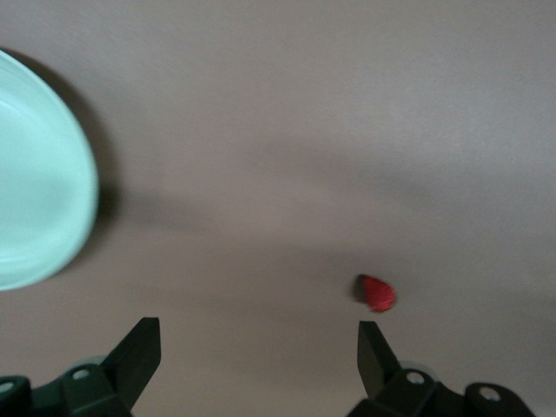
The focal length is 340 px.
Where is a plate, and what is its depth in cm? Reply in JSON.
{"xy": [36, 200], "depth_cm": 27.9}
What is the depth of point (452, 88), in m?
0.297
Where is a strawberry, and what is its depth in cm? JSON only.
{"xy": [376, 294], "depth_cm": 33.4}
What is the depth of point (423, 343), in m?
0.378
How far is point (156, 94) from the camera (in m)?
0.273
